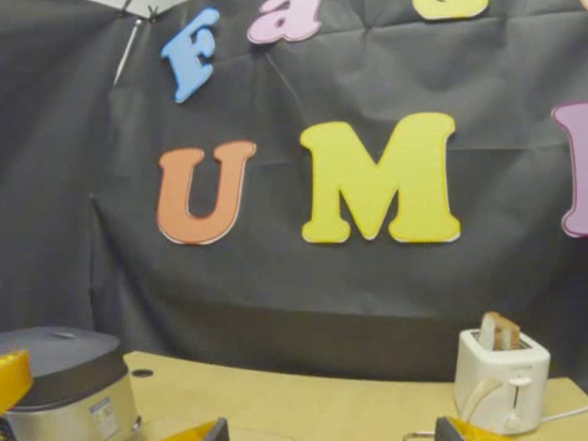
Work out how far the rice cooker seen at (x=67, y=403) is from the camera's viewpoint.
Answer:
386 mm
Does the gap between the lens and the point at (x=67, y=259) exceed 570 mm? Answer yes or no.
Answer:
yes
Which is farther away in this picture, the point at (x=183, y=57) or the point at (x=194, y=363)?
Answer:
the point at (x=183, y=57)
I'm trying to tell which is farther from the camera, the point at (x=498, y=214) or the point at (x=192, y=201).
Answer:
the point at (x=192, y=201)
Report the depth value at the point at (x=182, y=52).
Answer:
1289 mm
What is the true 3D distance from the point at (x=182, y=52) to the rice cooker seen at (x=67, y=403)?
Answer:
1286 mm
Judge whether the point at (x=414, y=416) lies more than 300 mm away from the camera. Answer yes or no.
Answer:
yes
